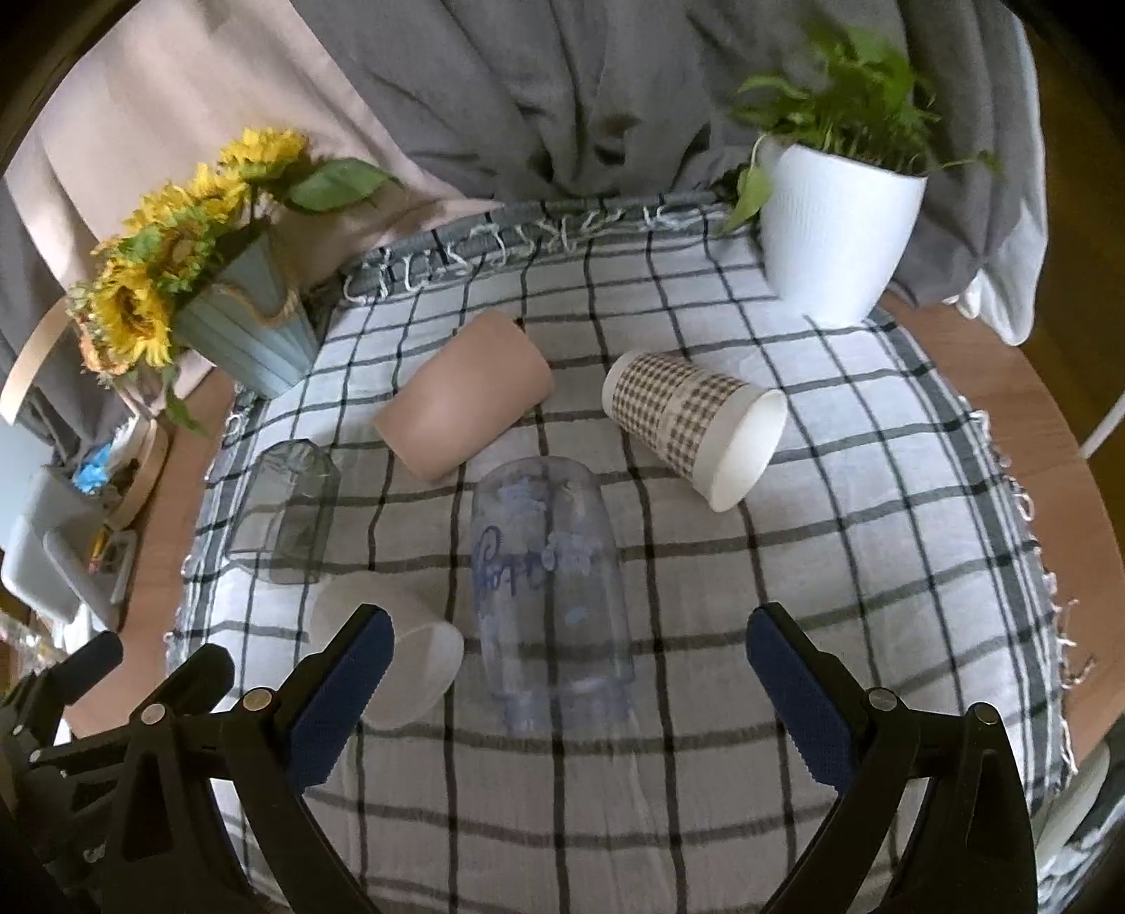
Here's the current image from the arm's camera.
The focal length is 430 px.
the checked paper cup at x=697, y=426 aperture needed ... 6 cm
far object the pink cup at x=461, y=394 vs the checked paper cup at x=697, y=426 ... the pink cup
the pink cup at x=461, y=394 → the green plant at x=837, y=233 length ... 29 cm
